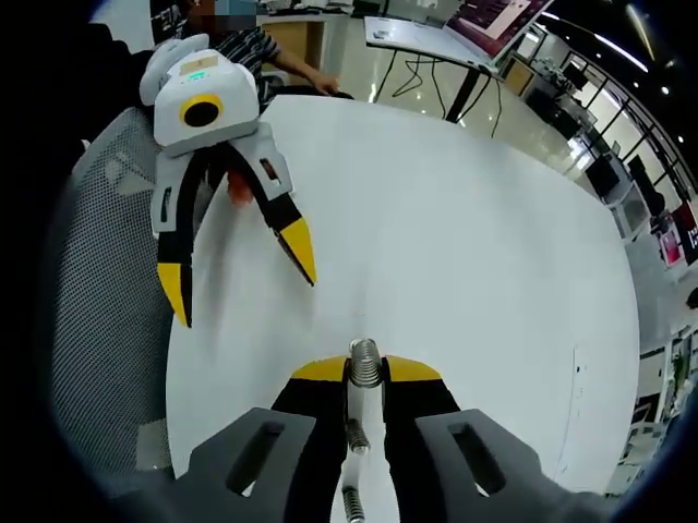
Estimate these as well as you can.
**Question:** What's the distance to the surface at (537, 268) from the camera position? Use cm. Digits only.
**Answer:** 28.0

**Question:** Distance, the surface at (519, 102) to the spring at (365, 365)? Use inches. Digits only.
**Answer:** 189.9

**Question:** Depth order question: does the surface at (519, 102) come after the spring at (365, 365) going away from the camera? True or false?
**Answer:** true

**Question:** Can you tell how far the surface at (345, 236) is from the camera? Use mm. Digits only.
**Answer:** 256

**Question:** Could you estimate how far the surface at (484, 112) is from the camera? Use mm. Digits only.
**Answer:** 1931

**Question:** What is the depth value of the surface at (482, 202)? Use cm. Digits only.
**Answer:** 31.3

